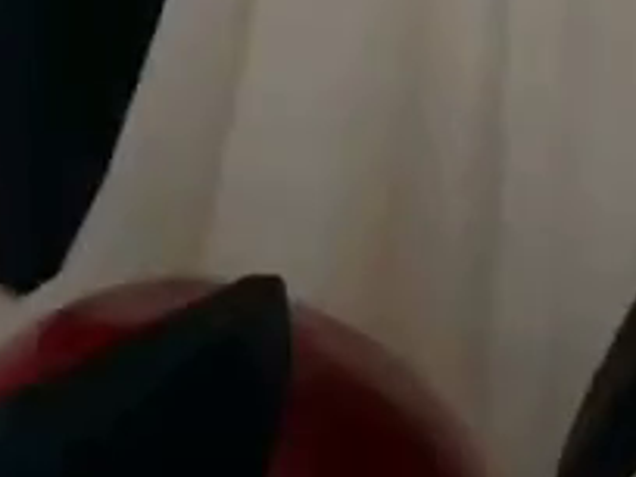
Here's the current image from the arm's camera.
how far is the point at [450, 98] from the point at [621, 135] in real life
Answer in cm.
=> 4.0
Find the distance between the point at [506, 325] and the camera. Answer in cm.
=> 20.2
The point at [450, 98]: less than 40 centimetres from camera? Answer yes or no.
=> Yes.
